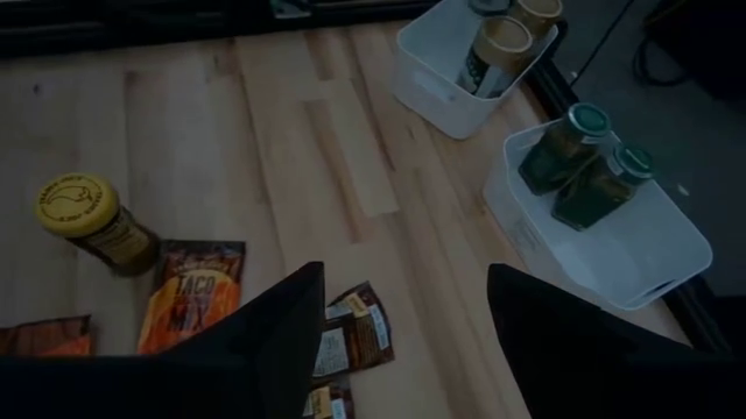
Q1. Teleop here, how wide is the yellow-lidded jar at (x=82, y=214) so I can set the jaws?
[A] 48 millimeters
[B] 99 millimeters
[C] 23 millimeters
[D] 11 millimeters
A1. A

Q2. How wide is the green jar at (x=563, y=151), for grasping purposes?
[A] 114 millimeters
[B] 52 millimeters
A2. B

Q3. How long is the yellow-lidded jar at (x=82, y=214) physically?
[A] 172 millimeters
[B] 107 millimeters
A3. B

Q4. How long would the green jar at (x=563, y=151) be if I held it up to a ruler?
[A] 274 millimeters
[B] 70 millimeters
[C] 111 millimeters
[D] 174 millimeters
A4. C

